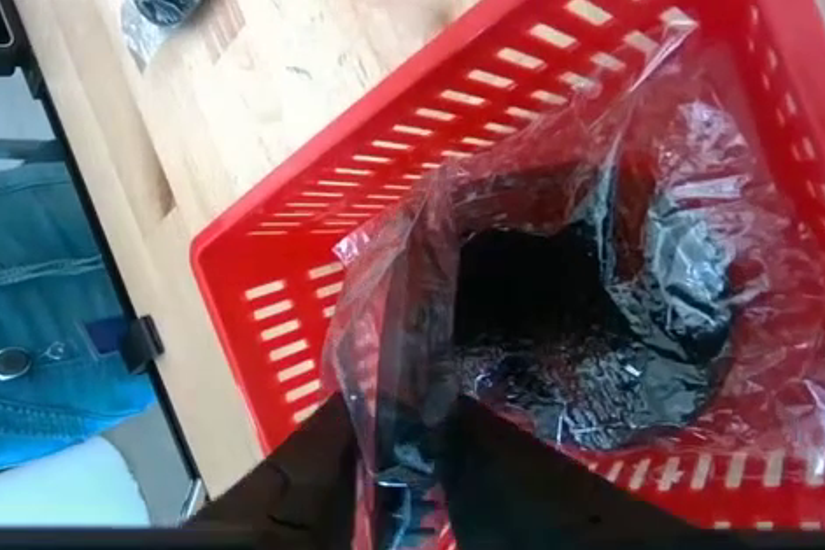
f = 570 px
To line the gripper up with the dark disc near <564, 321> in its own frame, it must move 0.010m up.
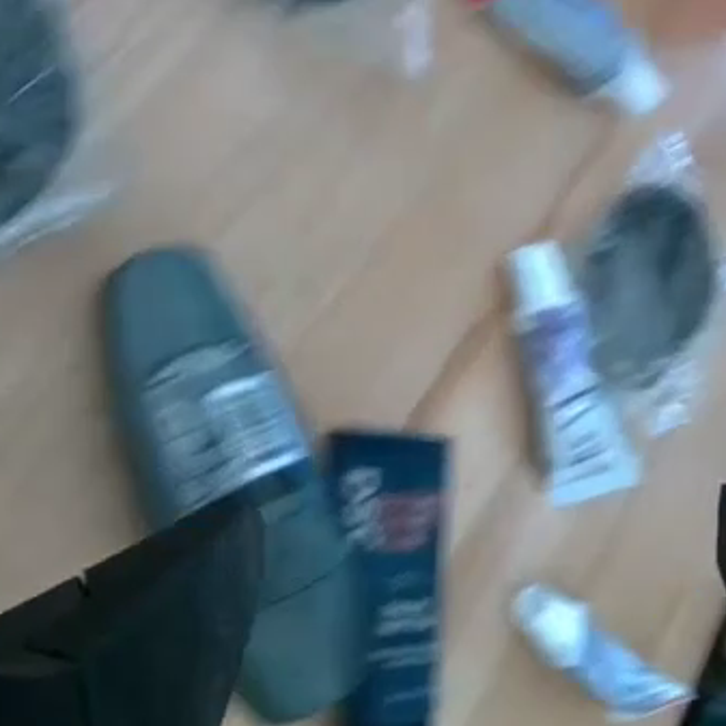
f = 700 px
To line the gripper up with the dark blue tube near <388, 597> in its own frame, it must move 0.072m down.
